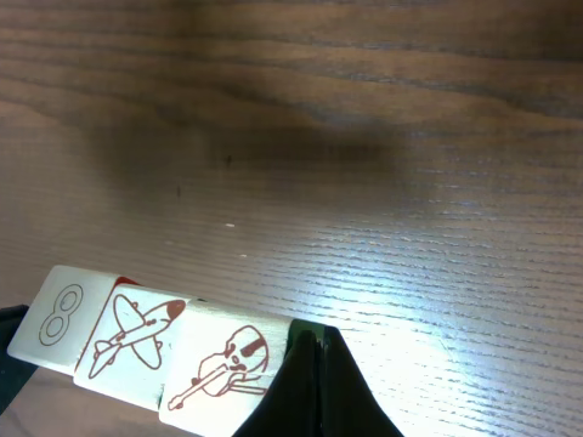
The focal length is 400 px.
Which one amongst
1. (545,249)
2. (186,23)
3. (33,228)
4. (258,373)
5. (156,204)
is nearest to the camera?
(258,373)

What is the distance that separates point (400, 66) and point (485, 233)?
81 mm

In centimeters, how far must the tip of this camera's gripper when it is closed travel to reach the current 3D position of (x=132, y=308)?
6.1

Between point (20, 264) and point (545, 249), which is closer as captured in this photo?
point (545, 249)

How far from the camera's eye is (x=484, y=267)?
16.6 centimetres

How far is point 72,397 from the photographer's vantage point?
0.30 m

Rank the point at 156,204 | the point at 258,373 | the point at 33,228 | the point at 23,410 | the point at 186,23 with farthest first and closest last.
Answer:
the point at 23,410 → the point at 33,228 → the point at 156,204 → the point at 186,23 → the point at 258,373

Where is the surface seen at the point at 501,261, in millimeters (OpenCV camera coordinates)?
(89, 18, 162)

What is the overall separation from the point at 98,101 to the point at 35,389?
0.758 ft

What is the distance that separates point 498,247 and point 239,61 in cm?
15.3

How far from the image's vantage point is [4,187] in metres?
0.30

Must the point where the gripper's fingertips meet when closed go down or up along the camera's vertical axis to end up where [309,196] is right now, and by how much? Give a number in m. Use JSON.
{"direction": "up", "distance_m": 0.046}

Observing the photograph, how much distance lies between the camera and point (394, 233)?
0.591 feet

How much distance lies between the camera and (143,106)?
23.3 cm

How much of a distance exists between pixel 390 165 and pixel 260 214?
0.236 feet

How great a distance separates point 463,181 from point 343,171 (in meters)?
0.05

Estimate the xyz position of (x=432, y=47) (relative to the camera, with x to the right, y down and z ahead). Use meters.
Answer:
(0.060, -0.072, 0.164)

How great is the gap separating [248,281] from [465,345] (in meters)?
0.11

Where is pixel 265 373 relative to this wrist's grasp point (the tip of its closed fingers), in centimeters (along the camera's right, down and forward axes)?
(-1.1, 0.7, 1.2)

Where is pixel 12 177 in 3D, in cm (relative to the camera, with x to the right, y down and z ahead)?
(-20.1, -3.0, 29.2)

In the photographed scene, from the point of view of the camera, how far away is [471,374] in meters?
0.17

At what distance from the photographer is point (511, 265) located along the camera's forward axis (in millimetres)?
161

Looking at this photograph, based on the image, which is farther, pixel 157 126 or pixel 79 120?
pixel 79 120

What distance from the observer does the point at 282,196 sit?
0.662 feet

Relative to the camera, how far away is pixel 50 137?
0.27 m

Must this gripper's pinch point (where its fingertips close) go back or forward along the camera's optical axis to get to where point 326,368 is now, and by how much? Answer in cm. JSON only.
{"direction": "back", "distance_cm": 2.1}

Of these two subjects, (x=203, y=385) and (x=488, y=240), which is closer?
(x=203, y=385)
